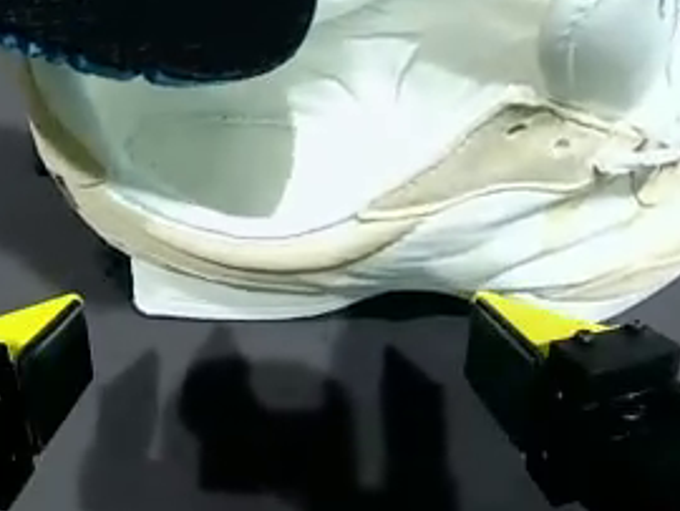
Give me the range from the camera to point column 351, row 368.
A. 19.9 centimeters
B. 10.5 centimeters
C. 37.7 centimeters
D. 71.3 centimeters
A.
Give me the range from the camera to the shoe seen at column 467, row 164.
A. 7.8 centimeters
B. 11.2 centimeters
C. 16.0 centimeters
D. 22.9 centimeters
B.
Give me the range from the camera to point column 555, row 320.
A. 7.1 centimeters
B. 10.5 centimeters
B.
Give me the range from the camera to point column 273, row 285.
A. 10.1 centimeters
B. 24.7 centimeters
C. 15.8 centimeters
C.
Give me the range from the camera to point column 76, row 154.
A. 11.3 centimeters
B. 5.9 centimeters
A.
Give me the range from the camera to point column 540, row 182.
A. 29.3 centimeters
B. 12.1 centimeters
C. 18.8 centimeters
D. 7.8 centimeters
B.
